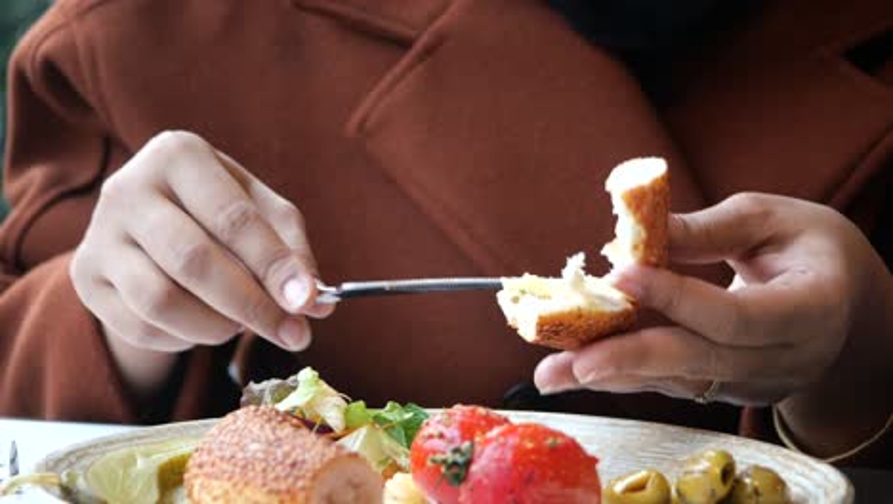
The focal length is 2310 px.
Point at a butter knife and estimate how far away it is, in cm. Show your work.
Position in the image: (401, 287)
Edge pixels: (319, 293), (500, 281)
Size in the image = √((500 - 319)² + (293 - 281)²) = 181 px
True size ≈ 8.8 cm
Distance from the camera = focal length · true size / size in the image = 2310 · 8.8 / 181 = 112.3 cm
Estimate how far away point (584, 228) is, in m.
1.306
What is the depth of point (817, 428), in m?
1.184
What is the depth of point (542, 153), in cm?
131.5
